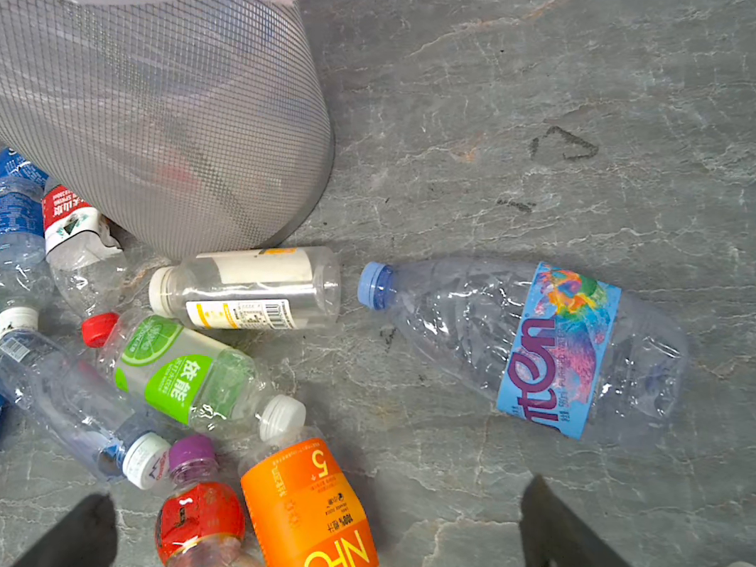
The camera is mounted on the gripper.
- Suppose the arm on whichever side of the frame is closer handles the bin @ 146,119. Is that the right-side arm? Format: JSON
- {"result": "no"}
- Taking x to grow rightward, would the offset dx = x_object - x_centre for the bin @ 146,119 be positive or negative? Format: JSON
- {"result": "negative"}
